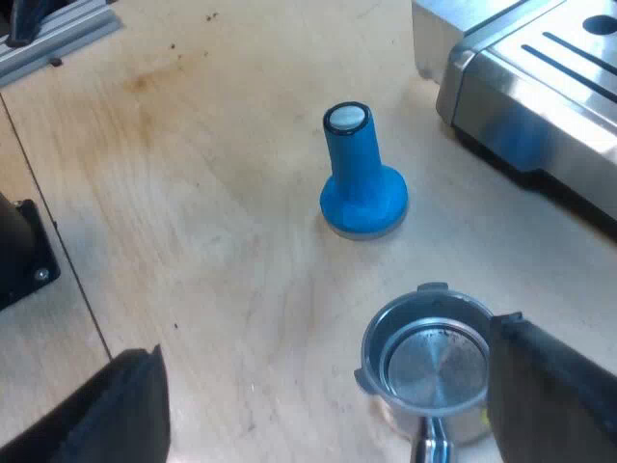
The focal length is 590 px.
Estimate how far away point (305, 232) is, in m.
0.34
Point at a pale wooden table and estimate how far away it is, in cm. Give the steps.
Position in the image: (212, 222)
Edge pixels: (108, 347), (450, 135)
Apparent size = √((450 - 108)² + (347 - 135)²) = 402 px
Actual size ≈ 23.7 cm
Distance = focal length · actual size / apparent size = 590 · 23.7 / 402 = 34.8 cm
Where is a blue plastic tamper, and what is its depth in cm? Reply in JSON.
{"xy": [362, 178], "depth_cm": 31.4}
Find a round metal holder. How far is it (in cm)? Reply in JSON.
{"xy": [427, 362], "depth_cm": 26.0}
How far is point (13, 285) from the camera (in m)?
0.36
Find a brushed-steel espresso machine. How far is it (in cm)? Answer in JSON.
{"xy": [511, 72], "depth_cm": 30.8}
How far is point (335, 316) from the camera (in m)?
0.31
